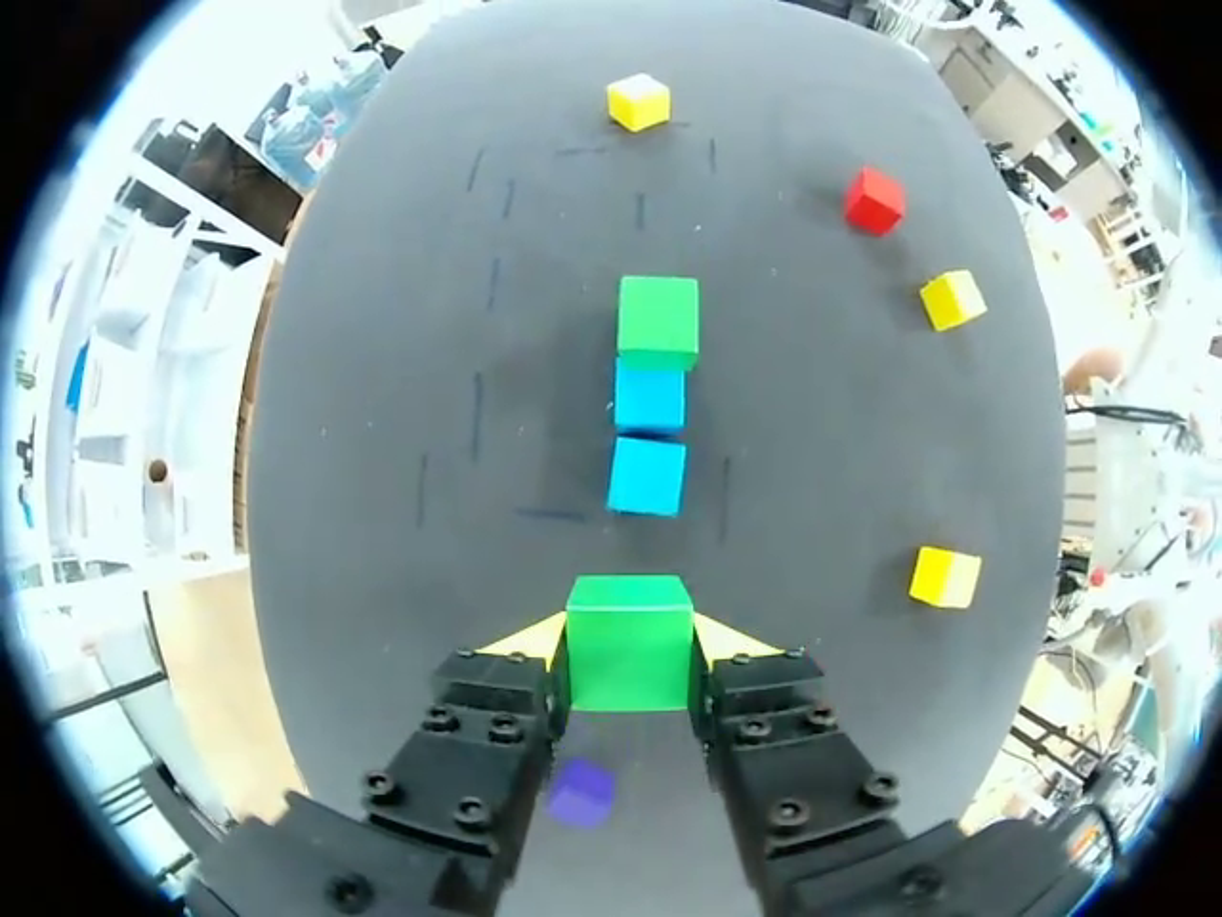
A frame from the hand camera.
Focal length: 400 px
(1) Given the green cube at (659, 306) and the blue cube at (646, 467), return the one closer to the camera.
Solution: The green cube.
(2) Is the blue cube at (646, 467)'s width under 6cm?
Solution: Yes.
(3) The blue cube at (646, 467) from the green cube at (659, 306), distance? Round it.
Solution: 3in.
